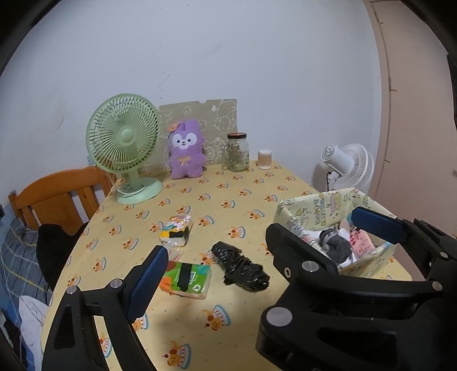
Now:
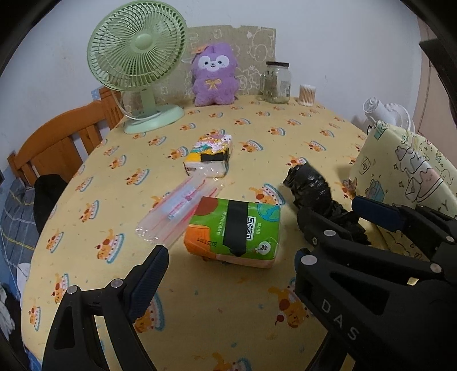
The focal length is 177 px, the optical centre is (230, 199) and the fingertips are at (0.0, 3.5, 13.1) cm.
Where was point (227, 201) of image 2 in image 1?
[181, 263]
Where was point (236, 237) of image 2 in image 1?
[183, 282]
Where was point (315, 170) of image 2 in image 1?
[227, 244]
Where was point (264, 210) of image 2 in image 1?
[200, 268]
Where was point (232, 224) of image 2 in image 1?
[182, 275]
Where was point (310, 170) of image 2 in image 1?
[223, 245]
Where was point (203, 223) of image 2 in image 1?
[168, 275]
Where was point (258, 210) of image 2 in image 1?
[197, 268]
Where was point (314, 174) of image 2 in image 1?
[224, 248]
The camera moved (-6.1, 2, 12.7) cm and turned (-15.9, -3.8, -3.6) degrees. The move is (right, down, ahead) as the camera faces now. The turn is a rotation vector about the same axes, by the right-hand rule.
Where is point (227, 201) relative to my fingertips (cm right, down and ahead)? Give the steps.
Same point in image 1: (181, 263)
Lens distortion: too large to triangulate
Depth: about 15.7 cm
Right of the camera = (x - centre x) * depth / focal length = (227 - 230) * 15.7 / 177 = -0.3 cm
Down from the camera = (y - centre y) * depth / focal length = (201 - 199) * 15.7 / 177 = 0.2 cm
Offset = (right, down, depth) - fingertips = (-0.3, 0.2, 15.7) - (0.0, 3.5, 13.1) = (-0.3, -3.3, 2.6) cm
Is that point where the fingertips would close? no
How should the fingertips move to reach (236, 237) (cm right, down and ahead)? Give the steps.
Same point in image 1: (183, 282)
Lens distortion: too large to triangulate
Depth: about 13.2 cm
Right of the camera = (x - centre x) * depth / focal length = (236 - 230) * 13.2 / 177 = 0.4 cm
Down from the camera = (y - centre y) * depth / focal length = (237 - 199) * 13.2 / 177 = 2.8 cm
Offset = (right, down, depth) - fingertips = (0.4, 2.8, 13.2) - (0.0, 3.5, 13.1) = (0.4, -0.7, 0.1) cm
Is that point where the fingertips would close? yes
